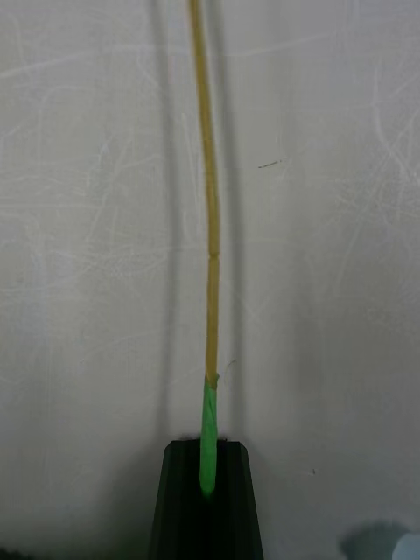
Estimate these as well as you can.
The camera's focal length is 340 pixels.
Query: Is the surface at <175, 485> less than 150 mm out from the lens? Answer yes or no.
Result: yes
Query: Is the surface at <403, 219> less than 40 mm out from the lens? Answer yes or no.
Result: no
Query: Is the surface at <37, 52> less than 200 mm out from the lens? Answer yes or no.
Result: yes
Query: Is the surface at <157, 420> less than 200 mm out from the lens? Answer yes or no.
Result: yes
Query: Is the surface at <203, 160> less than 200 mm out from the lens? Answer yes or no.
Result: yes
